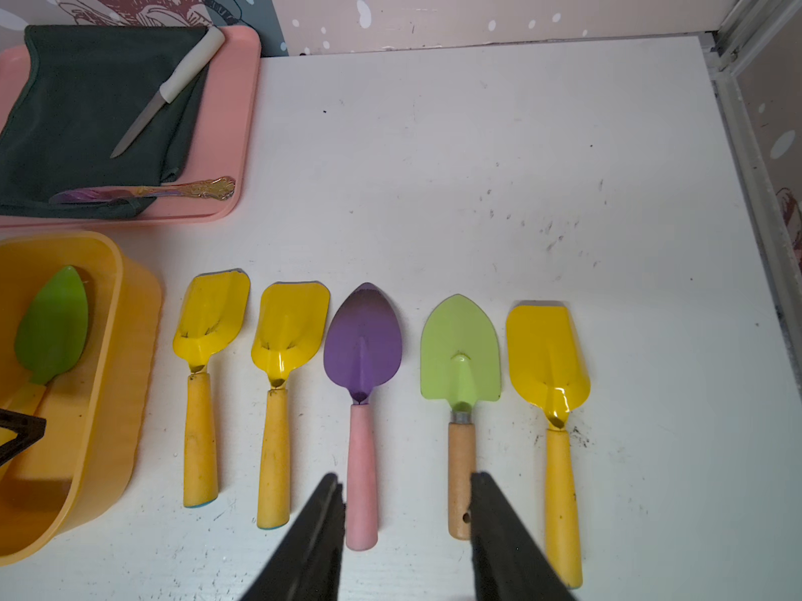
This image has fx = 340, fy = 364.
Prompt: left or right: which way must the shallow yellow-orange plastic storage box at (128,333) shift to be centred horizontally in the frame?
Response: Right

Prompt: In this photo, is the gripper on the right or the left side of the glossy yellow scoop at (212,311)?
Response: Right

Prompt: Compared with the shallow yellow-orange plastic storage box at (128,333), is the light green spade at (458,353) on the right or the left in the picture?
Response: Right

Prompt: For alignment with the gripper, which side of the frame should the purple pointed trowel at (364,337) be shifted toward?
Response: Right

